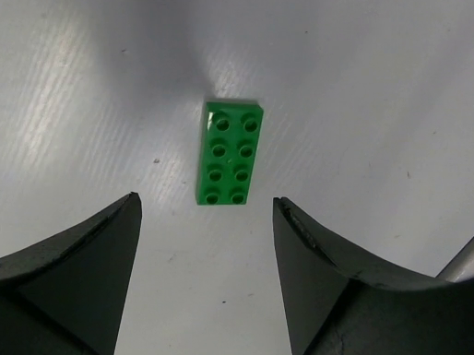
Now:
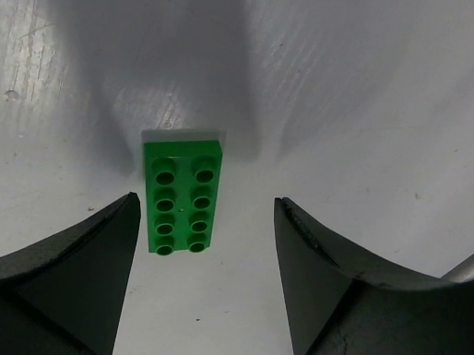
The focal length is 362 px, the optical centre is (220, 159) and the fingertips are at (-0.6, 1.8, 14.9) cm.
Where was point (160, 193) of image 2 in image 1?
[216, 140]
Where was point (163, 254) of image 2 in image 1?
[210, 203]
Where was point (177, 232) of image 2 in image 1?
[223, 183]
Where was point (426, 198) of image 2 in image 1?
[416, 178]
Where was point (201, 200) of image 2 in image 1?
[246, 150]
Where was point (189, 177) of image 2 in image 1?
[238, 129]
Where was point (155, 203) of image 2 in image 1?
[211, 148]
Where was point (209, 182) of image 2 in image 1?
[254, 132]
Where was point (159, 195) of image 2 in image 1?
[215, 141]
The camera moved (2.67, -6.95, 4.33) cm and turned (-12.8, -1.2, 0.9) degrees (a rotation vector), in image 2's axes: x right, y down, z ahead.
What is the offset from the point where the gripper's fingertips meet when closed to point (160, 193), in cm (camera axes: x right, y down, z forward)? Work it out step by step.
Same point in image 1: (216, 140)
Lens distortion: small
With the camera's turn undone = (216, 140) rotated by (12.8, 1.2, -0.9) degrees = (223, 57)
Parallax in y = 57 - 193 = -136 px
Pixels from centre = 57 - 159 = -102 px
Depth = (focal length * move down - pixels from centre * move ahead) / parallax = (362 * (-6.95) - (-102) * 4.33) / (-136) = (-2515.9 - (-441.66)) / (-136) = -2074.24 / (-136) = 15.3 cm
Right of the camera = (x - centre x) * depth / focal length = (160 - 220) * 15.3 / 362 = -2.5 cm
Down from the camera = (y - centre y) * depth / focal length = (193 - 159) * 15.3 / 362 = 1.4 cm
From the fingertips = (right, down, depth) - fingertips = (-2.5, 1.4, 15.3) - (-0.6, 1.8, 14.9) = (-1.9, -0.4, 0.4) cm
Between the fingers? yes
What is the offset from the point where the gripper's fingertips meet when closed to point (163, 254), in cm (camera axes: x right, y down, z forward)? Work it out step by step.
Same point in image 1: (210, 203)
Lens distortion: small
With the camera's turn undone = (210, 203) rotated by (12.8, 1.2, -0.9) degrees = (218, 122)
Parallax in y = 122 - 254 = -132 px
Pixels from centre = 122 - 159 = -37 px
Depth = (focal length * move down - pixels from centre * move ahead) / parallax = (362 * (-6.95) - (-37) * 4.33) / (-132) = (-2515.9 - (-160.21)) / (-132) = -2355.69 / (-132) = 17.8 cm
Right of the camera = (x - centre x) * depth / focal length = (163 - 220) * 17.8 / 362 = -2.8 cm
Down from the camera = (y - centre y) * depth / focal length = (254 - 159) * 17.8 / 362 = 4.7 cm
From the fingertips = (right, down, depth) - fingertips = (-2.8, 4.7, 17.8) - (-0.6, 1.8, 14.9) = (-2.2, 2.9, 2.9) cm
Between the fingers? no
